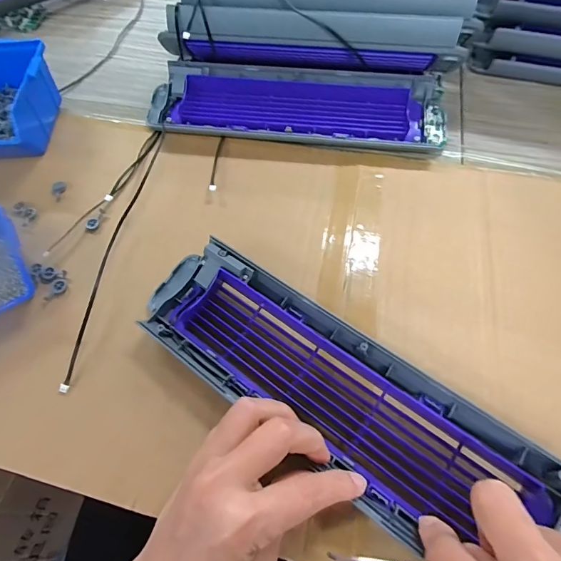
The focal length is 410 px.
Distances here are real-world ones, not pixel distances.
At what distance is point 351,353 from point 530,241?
0.18 metres

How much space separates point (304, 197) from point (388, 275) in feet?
0.34

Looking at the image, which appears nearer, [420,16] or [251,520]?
[251,520]

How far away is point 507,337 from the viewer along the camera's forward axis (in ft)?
1.01

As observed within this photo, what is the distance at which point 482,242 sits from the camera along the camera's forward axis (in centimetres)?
35.1

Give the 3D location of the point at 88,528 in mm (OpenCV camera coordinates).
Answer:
(-222, 284, 470)

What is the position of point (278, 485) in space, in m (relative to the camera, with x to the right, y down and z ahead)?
(-0.002, 0.100, 0.208)

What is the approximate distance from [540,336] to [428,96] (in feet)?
0.81

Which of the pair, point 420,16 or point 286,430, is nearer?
point 286,430

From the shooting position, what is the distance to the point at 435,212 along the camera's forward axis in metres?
0.37

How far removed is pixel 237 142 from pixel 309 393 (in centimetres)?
25.3

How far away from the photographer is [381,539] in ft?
0.82

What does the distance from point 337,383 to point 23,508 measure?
25.93 inches

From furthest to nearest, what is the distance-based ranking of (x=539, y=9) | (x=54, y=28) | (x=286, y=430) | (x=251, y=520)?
(x=54, y=28) > (x=539, y=9) > (x=286, y=430) > (x=251, y=520)

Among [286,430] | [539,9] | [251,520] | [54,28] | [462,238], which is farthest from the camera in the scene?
[54,28]

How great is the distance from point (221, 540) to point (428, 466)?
0.13m

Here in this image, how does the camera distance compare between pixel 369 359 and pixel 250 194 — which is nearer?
pixel 369 359

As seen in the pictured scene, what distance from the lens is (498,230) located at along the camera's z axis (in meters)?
0.36

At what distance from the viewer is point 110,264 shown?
1.074 feet

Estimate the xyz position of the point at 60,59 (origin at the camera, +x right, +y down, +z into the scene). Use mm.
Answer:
(-278, -278, 479)

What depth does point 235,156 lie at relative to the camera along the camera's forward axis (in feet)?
1.29

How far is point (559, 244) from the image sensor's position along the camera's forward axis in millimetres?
342

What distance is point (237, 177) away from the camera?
37.9 cm
